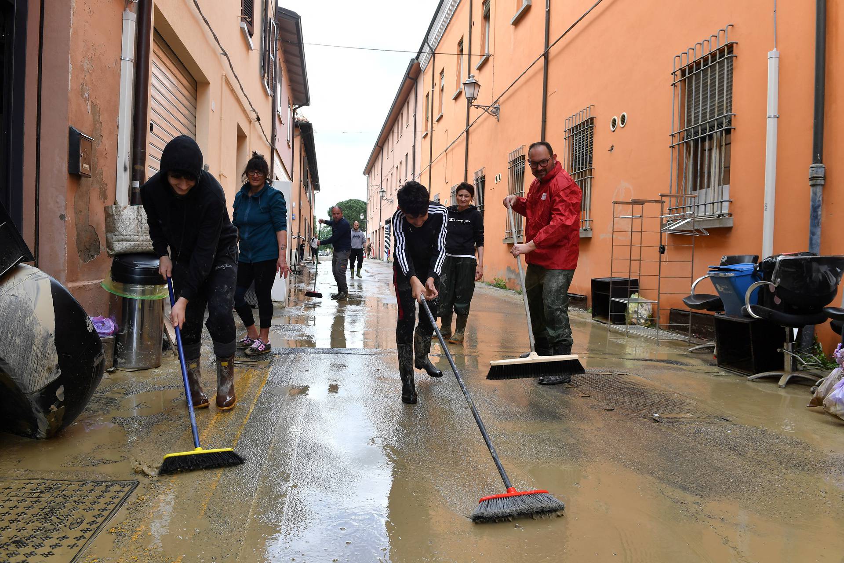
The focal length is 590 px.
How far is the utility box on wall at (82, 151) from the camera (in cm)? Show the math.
Edge pixels: (81, 131), (77, 175)
Real size ≈ 30.3 cm
Size in pixels = √((81 - 77)² + (175 - 131)²) = 44 px
Depth = focal length · real size / size in pixels = 590 · 30.3 / 44 = 406.3 cm
